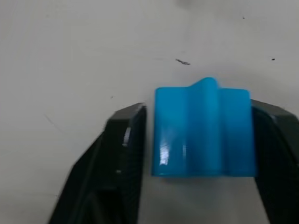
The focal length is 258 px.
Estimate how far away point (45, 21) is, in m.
0.114
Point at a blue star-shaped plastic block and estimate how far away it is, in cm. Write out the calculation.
Pixel: (202, 131)
Endpoints: (154, 128), (252, 127)
Size in pixels = √((252 - 154)² + (128 - 127)²) = 98 px
True size ≈ 3.3 cm
Depth = focal length × true size / size in pixels = 258 × 3.3 / 98 = 8.7 cm
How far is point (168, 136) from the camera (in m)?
0.086
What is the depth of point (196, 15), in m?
0.118
